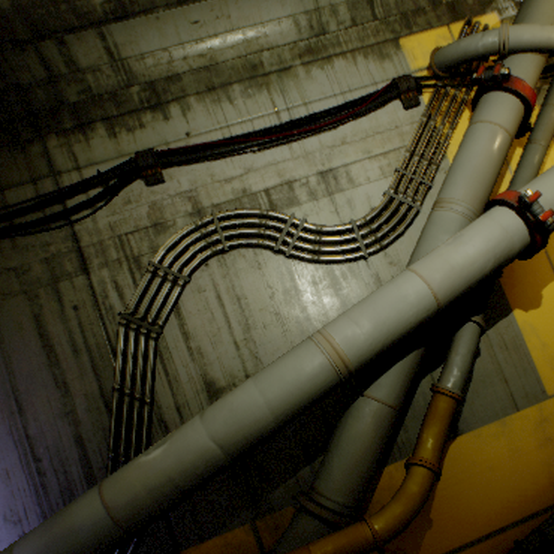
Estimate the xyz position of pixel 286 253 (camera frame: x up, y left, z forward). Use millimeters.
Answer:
(222, -125, 5147)

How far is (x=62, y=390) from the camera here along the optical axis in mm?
4933

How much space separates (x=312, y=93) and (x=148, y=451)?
4.21m

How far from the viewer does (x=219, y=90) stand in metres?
5.76

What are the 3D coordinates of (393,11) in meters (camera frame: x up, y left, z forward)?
(3.11, -1.41, 5.99)

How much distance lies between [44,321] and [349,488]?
3449 mm

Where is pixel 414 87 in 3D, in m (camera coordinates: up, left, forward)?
(2.14, -1.59, 5.63)

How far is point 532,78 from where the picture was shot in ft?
16.3

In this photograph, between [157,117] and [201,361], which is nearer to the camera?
[201,361]

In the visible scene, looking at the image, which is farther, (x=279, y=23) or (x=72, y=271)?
(x=279, y=23)

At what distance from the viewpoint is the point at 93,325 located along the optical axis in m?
5.09

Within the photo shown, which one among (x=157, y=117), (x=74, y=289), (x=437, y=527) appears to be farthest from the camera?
(x=157, y=117)

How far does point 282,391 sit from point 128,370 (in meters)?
1.92

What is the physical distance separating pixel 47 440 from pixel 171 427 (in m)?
1.18

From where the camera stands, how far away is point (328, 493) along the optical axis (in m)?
3.93

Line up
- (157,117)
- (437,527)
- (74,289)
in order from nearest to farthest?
1. (437,527)
2. (74,289)
3. (157,117)

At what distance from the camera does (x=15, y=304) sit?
16.9 ft

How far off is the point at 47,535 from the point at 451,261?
3749 mm

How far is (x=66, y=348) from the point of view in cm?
504

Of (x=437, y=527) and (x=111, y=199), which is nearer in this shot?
(x=437, y=527)

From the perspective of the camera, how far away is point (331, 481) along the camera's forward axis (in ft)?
13.0

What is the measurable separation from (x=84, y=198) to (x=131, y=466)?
2991 mm

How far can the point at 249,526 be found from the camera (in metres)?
4.53
